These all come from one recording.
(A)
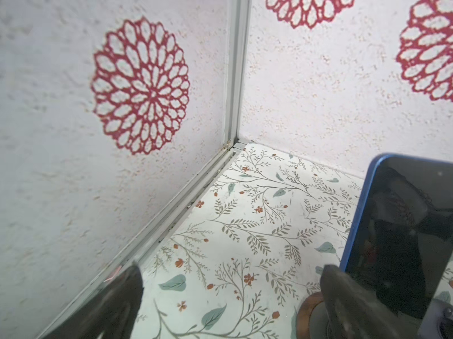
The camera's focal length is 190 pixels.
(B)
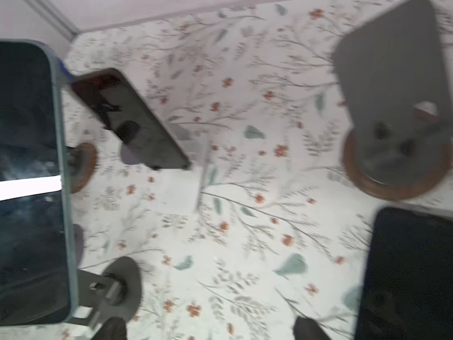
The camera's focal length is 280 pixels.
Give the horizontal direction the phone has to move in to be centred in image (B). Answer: right
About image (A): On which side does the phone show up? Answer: right
